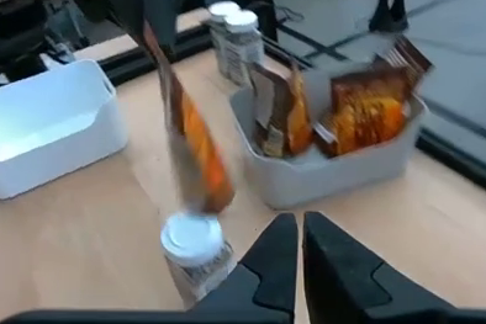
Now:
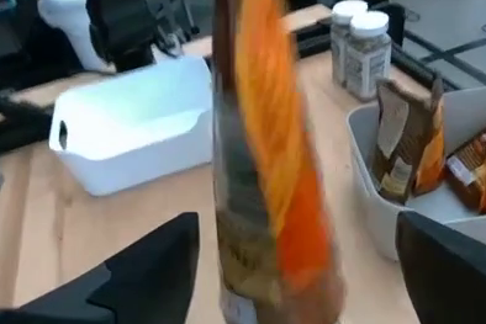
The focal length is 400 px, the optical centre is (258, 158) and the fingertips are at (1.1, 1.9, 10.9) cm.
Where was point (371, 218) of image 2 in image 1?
[257, 176]
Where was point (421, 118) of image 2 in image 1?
[282, 91]
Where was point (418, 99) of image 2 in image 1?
[277, 75]
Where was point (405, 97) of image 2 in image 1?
[268, 75]
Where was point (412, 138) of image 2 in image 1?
[279, 109]
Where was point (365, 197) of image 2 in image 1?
[251, 160]
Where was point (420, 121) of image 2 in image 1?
[282, 93]
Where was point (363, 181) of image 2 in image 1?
[245, 146]
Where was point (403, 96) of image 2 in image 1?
[266, 74]
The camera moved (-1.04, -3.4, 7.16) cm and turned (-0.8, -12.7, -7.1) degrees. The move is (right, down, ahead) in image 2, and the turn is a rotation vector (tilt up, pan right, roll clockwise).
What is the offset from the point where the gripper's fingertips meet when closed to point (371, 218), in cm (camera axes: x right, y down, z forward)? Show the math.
In image 1: (257, 176)
Lens distortion: small
Corrected for the turn = (257, 176) rotated by (0.8, 12.7, 7.1) degrees = (345, 176)
Disparity in y = 176 - 218 = -42 px
Pixels from centre = 176 - 158 = 18 px
Depth = (focal length · move down - pixels from centre · move ahead) / disparity = (400 · (-3.4) - 18 · 7.16) / (-42) = (-1360 - 128.88) / (-42) = -1488.88 / (-42) = 35.4 cm
Right of the camera = (x - centre x) · depth / focal length = (371 - 258) · 35.4 / 400 = 10.0 cm
Down from the camera = (y - centre y) · depth / focal length = (218 - 158) · 35.4 / 400 = 5.3 cm
From the fingertips = (right, down, depth) - fingertips = (10.0, 5.3, 35.4) - (1.1, 1.9, 10.9) = (8.9, 3.4, 24.5) cm
Would the fingertips close on that exact spot? no
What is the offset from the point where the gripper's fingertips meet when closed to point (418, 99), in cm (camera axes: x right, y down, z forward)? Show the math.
In image 1: (277, 75)
Lens distortion: small
Corrected for the turn = (277, 75) rotated by (0.8, 12.7, 7.1) degrees = (379, 75)
Disparity in x = 379 - 418 = -39 px
Pixels from centre = 379 - 258 = 121 px
Depth = (focal length · move right - pixels from centre · move ahead) / disparity = (400 · (-1.04) - 121 · 7.16) / (-39) = (-416 - 866.36) / (-39) = -1282.36 / (-39) = 32.9 cm
Right of the camera = (x - centre x) · depth / focal length = (418 - 258) · 32.9 / 400 = 13.2 cm
Down from the camera = (y - centre y) · depth / focal length = (99 - 158) · 32.9 / 400 = -4.9 cm
From the fingertips = (right, down, depth) - fingertips = (13.2, -4.9, 32.9) - (1.1, 1.9, 10.9) = (12.1, -6.8, 22.0) cm
Would the fingertips close on that exact spot? no
